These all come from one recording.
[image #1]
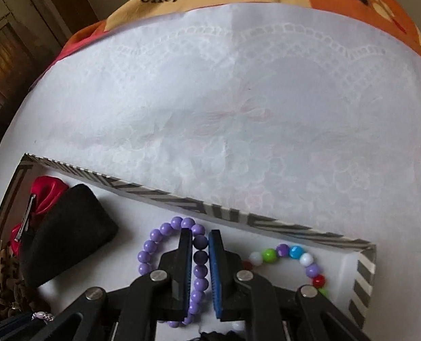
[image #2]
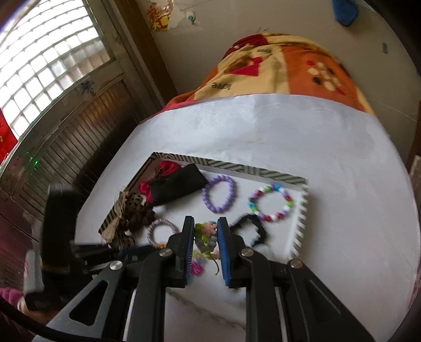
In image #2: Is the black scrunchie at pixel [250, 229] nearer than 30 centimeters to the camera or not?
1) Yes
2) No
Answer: 1) Yes
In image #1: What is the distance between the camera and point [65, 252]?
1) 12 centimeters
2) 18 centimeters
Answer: 1) 12 centimeters
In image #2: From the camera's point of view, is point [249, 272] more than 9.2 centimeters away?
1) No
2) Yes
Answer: 1) No
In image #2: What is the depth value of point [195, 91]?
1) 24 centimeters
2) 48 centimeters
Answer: 2) 48 centimeters
